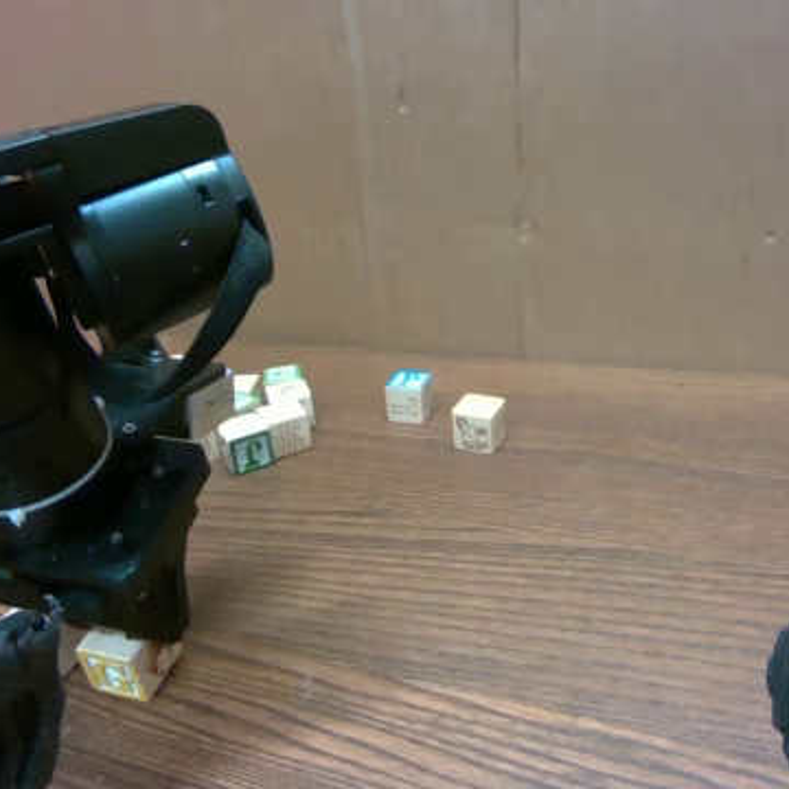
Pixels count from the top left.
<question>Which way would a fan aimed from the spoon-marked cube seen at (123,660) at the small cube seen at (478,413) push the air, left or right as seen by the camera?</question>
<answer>Right</answer>
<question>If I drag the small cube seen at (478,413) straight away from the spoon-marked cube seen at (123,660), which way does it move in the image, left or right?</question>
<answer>Right</answer>
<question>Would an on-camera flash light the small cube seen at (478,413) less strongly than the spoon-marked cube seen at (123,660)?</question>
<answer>Yes</answer>
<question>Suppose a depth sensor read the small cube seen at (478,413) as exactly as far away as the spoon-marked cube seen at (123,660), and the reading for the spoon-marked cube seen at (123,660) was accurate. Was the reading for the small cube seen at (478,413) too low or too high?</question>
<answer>Too low</answer>
